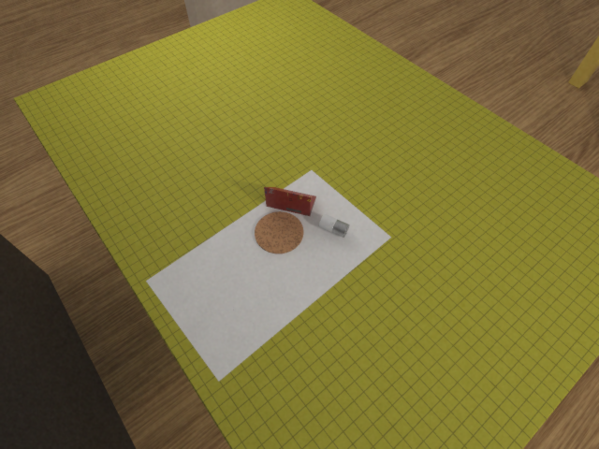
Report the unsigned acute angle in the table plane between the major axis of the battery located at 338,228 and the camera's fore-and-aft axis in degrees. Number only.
61
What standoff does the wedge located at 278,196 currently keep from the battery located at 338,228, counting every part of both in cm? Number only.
2.7
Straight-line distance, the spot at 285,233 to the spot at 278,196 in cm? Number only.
6.8
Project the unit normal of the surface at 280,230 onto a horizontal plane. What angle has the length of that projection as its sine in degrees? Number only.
0
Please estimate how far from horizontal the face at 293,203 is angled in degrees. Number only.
90
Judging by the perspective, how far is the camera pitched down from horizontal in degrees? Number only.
56
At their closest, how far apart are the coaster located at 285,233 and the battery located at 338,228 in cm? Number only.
2.9
